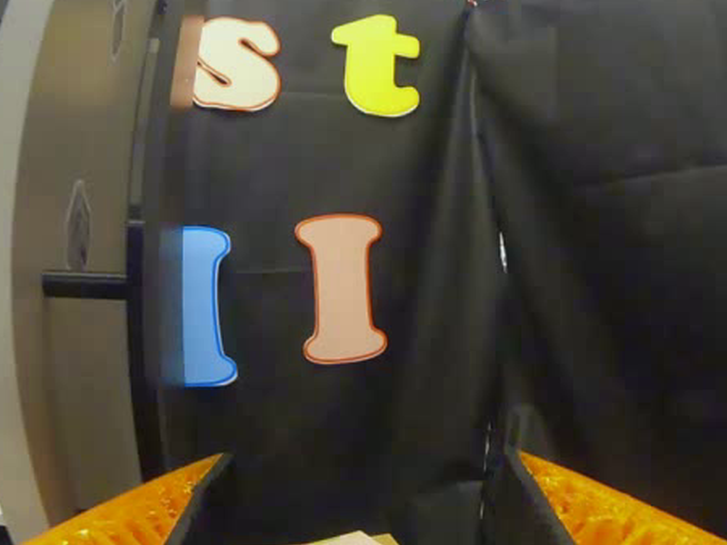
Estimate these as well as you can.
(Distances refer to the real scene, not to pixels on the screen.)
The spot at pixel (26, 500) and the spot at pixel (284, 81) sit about one hundred six centimetres from each other.
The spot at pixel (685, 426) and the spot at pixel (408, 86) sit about ninety-seven centimetres from each other.
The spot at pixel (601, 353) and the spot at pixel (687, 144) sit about forty-one centimetres from each other.
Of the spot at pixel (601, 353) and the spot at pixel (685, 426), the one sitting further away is the spot at pixel (601, 353).
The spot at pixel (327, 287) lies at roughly one hundred five centimetres from the camera.
